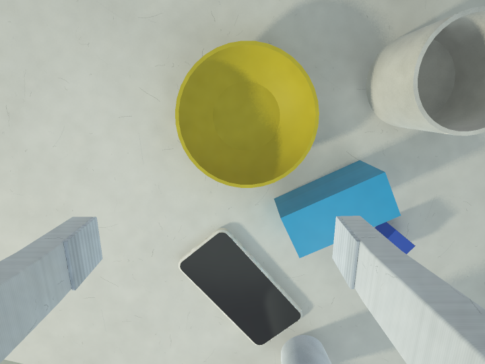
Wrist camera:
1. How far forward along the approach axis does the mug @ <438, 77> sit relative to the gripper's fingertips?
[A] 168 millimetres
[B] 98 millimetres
[A] 168 millimetres
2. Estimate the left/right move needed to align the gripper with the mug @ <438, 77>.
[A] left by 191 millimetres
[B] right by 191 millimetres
[B] right by 191 millimetres
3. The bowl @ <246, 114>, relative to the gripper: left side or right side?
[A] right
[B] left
[A] right
